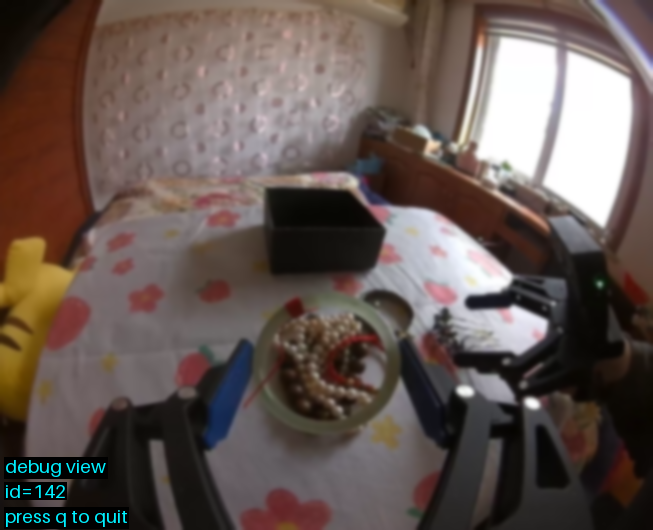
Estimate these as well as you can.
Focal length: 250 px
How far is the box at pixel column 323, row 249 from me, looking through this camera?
27 cm
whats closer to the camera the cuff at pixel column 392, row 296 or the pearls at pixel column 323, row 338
the pearls
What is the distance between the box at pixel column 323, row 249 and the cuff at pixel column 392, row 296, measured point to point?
9 cm
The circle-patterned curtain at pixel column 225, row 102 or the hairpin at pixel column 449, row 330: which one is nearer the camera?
the hairpin
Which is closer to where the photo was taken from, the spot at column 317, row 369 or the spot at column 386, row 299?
the spot at column 317, row 369
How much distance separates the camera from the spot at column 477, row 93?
134 cm
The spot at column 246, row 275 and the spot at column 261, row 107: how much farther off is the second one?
133 cm
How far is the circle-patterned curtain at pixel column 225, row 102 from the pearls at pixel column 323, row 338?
202 cm
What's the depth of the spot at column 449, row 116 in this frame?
160 cm
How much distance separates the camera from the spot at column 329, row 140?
198 cm
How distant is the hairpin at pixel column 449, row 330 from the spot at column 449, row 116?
216 cm
